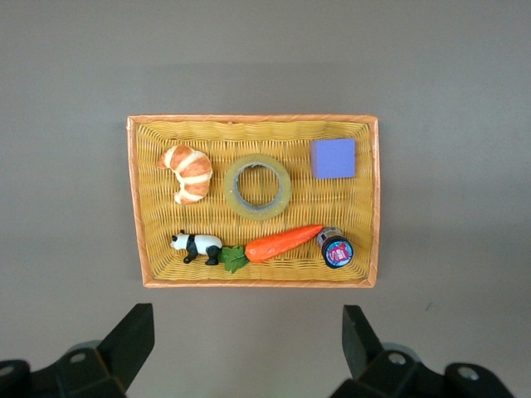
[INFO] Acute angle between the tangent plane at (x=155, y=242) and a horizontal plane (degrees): 66°
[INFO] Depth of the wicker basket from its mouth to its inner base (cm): 7cm
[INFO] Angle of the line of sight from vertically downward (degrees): 8°
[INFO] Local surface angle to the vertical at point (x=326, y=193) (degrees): 87°
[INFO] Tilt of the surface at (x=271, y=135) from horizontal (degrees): 64°
